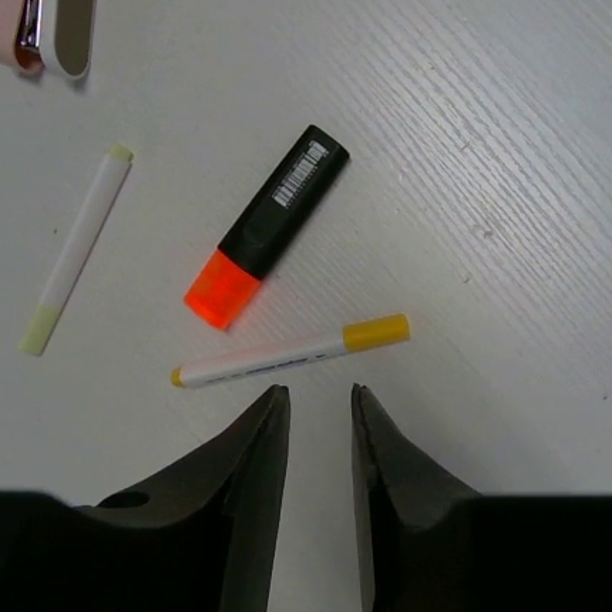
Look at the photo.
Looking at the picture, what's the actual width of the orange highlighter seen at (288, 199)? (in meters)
0.026 m.
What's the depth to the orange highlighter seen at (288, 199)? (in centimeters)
25.9 cm.
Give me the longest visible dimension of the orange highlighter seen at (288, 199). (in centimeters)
10.4 cm.
